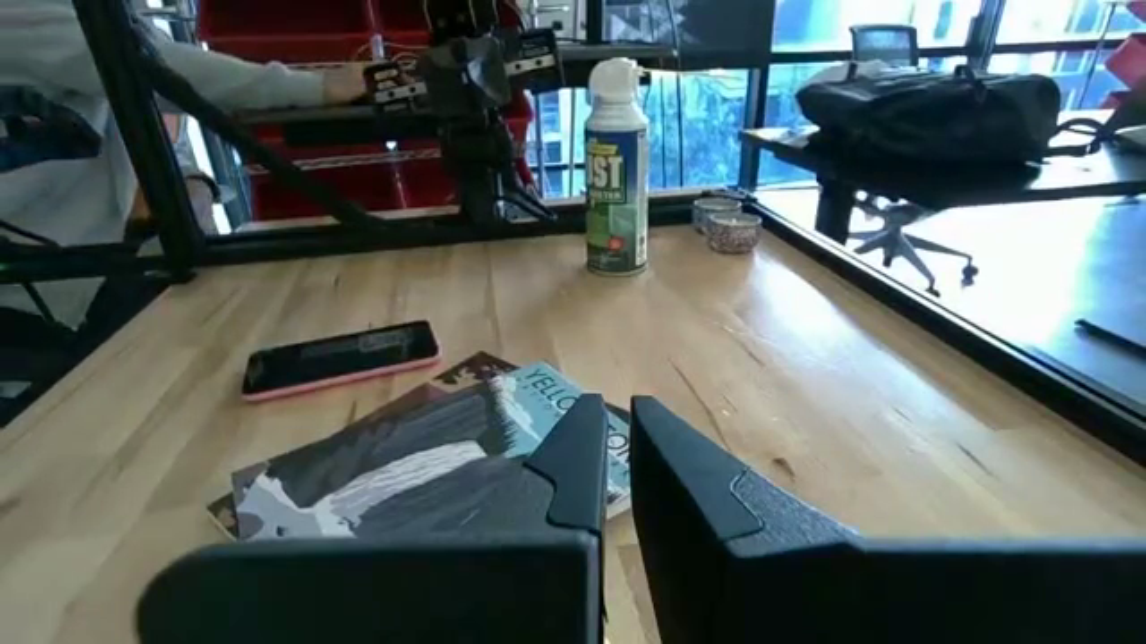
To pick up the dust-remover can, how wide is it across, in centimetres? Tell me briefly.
The dust-remover can: about 6.2 centimeters.
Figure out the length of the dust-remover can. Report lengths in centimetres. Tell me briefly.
Looks like 21.3 centimeters.
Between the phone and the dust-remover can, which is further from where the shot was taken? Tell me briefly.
It would be the dust-remover can.
